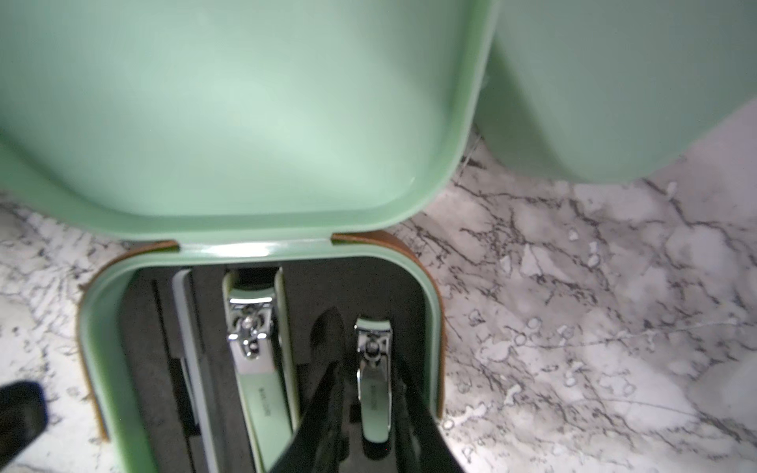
- Give the lid's coordinates in the camera frame, in inches, with axes x right, y down, z forward.
= (-1.0, -0.9, 2.1)
